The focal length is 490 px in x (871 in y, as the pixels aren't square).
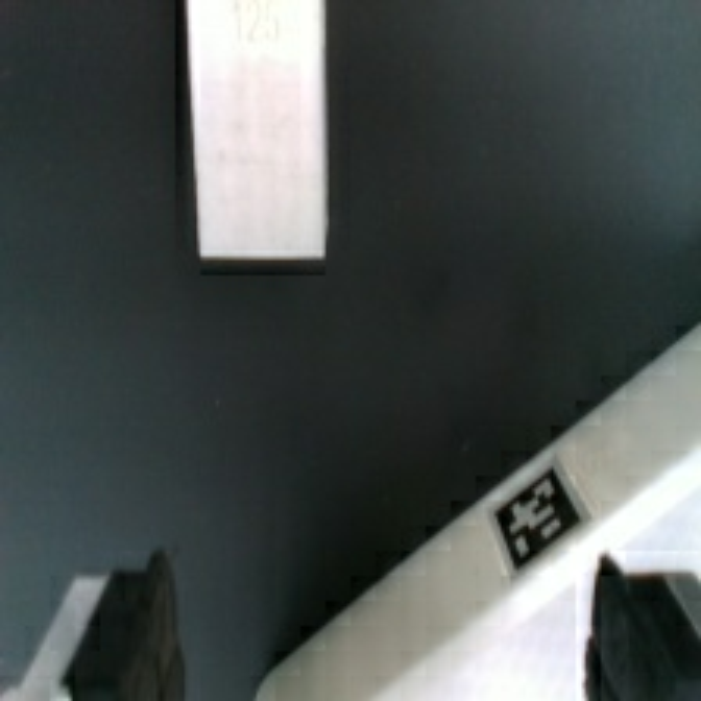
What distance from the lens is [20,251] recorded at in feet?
0.496

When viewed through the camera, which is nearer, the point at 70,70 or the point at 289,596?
the point at 70,70

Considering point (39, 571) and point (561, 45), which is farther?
point (39, 571)

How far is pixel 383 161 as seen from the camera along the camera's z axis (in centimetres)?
14.9

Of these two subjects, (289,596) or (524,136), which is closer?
(524,136)

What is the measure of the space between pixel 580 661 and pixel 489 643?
57 millimetres

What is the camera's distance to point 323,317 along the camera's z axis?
15.6 centimetres

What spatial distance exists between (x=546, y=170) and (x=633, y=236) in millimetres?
31

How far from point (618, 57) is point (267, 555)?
0.140 m

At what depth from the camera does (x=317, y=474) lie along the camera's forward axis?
0.164 meters

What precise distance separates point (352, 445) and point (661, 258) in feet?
0.338

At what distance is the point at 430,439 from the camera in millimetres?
163

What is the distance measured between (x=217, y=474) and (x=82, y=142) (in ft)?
0.229

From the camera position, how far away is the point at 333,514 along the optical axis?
0.545ft

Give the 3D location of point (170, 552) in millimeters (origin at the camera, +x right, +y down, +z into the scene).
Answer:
(-62, 39, 168)

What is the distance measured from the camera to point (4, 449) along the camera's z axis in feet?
0.527

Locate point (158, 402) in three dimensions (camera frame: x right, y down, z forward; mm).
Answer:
(-64, 10, 160)

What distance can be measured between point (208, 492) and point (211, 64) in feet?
0.270

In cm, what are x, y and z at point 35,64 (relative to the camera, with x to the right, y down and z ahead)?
(-9.3, -4.6, 14.3)

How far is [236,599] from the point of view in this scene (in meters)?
0.171

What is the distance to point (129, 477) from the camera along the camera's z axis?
0.535ft
